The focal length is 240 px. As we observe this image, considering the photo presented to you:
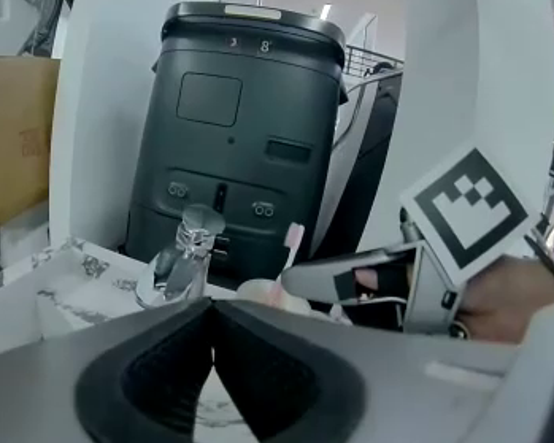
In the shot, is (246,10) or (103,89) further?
(103,89)

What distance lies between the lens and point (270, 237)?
656 mm

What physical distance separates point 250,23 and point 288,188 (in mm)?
412

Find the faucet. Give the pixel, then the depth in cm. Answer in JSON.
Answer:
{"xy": [186, 254], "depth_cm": 21.7}

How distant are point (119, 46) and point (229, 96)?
39.5 centimetres

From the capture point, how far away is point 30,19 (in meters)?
0.533

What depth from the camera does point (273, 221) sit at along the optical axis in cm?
64.3

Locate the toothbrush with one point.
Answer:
(292, 245)

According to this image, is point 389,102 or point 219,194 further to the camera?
point 389,102

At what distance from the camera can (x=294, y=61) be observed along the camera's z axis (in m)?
0.519

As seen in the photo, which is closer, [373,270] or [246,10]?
[373,270]

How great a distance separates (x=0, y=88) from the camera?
10.04 inches

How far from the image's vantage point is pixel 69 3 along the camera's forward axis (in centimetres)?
73.7

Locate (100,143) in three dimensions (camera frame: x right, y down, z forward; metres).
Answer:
(-0.509, -0.221, 0.549)

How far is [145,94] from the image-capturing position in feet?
2.293

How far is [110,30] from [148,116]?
28.2cm

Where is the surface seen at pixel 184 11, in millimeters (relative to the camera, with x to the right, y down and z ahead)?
(-185, -489, 400)

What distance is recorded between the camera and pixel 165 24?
1.426ft

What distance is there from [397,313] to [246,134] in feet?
1.591
